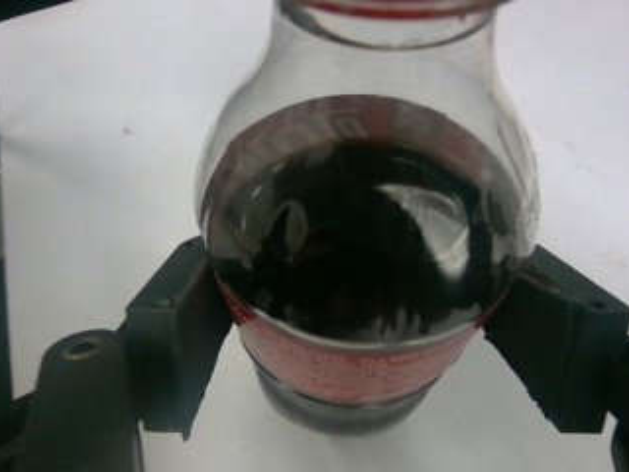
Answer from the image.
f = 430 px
Estimate how far pixel (x=543, y=233) lies from pixel (x=193, y=38) in the physical scene. (in millimeters) A rough figure will do.
Answer: 280 millimetres
From this vantage point, how far off is pixel (x=543, y=233), in millimeters? A rough figure will do.
Answer: 211 millimetres
What is the distance between the camera and pixel (x=341, y=179), in millimeters? A rough figure will do.
Answer: 69 millimetres
For this image, is the camera closer to pixel (x=150, y=244) or not, when compared with pixel (x=490, y=413)? Write 1 for yes and 0 for no.
Answer: 0
Pixel (x=295, y=176) is how far from the camera, in millimeters? A rough figure will do.
Answer: 71 millimetres
Which one is less deep in the scene, pixel (x=484, y=235) or pixel (x=193, y=38)?
Answer: pixel (x=484, y=235)
How far apart, point to point, are pixel (x=490, y=413) and pixel (x=484, y=235), in millimeters? A rough figure will do.
Answer: 123 millimetres
How far is pixel (x=295, y=176) from pixel (x=150, y=244), in millimeters? A rough figure will do.
Answer: 175 millimetres
